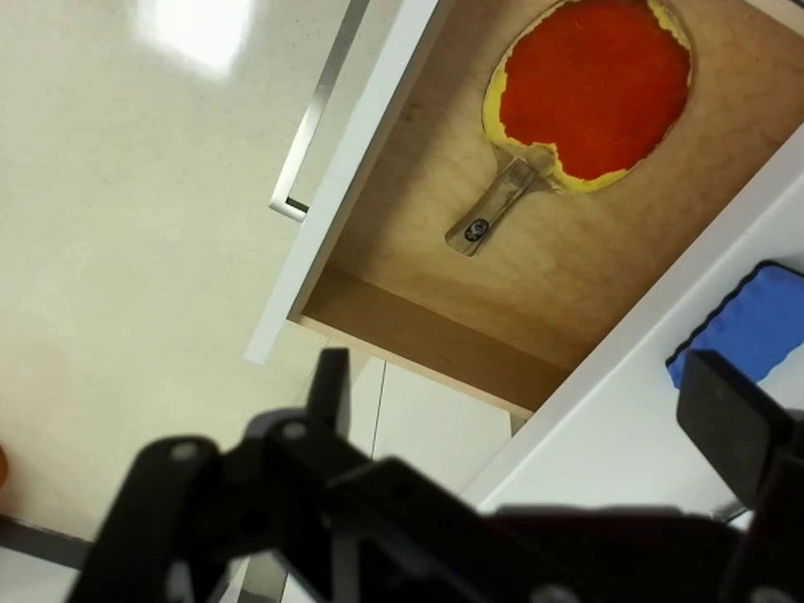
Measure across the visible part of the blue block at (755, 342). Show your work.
Real size ≈ 5.8 cm
Opposite edges: (719, 304), (776, 365)
Size in the image = √((776 − 719)² + (365 − 304)²) = 83 px
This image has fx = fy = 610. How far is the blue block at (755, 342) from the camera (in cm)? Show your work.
Distance from the camera = focal length × real size ÷ size in the image = 610 × 5.8 ÷ 83 = 42.6 cm
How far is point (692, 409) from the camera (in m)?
0.15
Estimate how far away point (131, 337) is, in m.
1.47
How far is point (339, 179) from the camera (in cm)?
42.5
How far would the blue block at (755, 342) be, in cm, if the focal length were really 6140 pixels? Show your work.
Distance from the camera = focal length × real size ÷ size in the image = 6140 × 5.8 ÷ 83 = 429.1 cm
